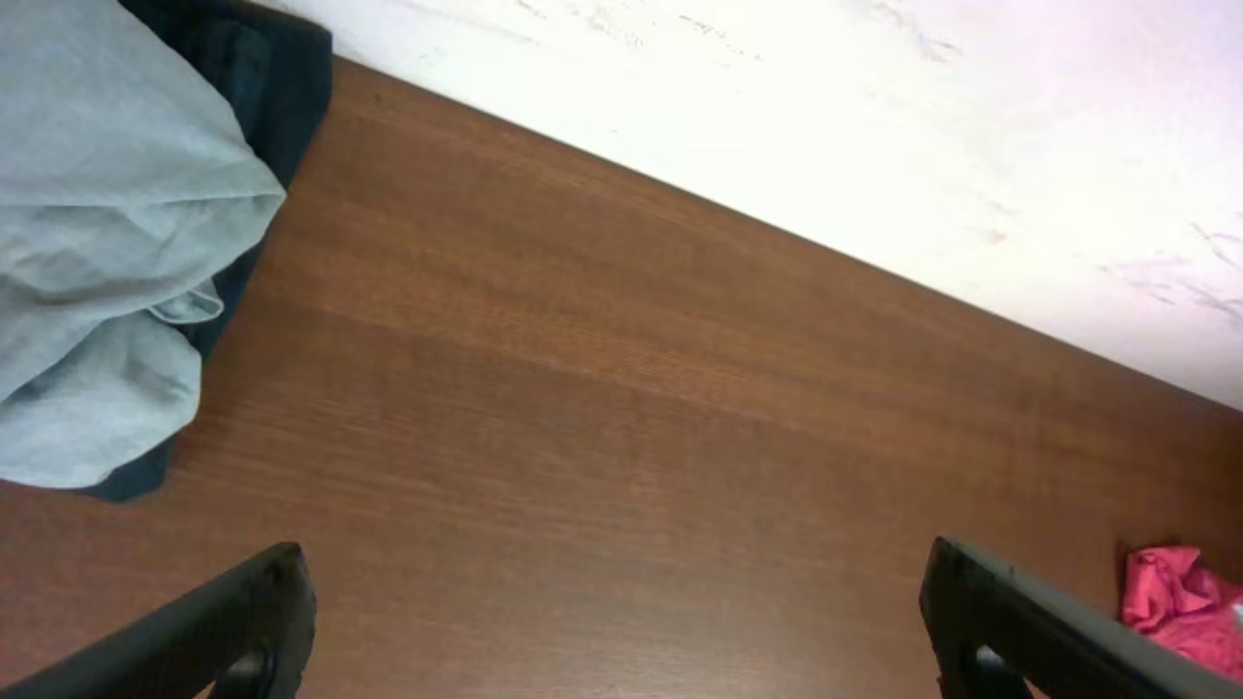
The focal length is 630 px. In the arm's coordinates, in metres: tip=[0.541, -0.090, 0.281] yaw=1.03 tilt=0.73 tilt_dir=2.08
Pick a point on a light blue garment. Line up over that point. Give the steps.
Light blue garment: at (98, 253)
Spot straight below the gripper: (415, 484)
Gap right in the picture ≈ -0.134 m
Gap up in the picture ≈ 0.095 m
Picture right, in the arm's axes = (cos(yaw), sin(yaw)) = (cos(1.03), sin(1.03)) = (0.515, 0.857)
Picture up, in the arm's axes = (-sin(yaw), cos(yaw)) = (-0.857, 0.515)
Move = gap right × picture right + gap up × picture up = -0.134 × (0.515, 0.857) + 0.095 × (-0.857, 0.515) = (-0.150, -0.066) m
Goal = tip + move = (0.541, -0.090) + (-0.150, -0.066) = (0.391, -0.156) m
Length of the move = √((-0.150)² + (-0.066)²) = 0.164 m
Lined up before the move (within 0.02 m)? 0.164 ≥ 0.02, so no
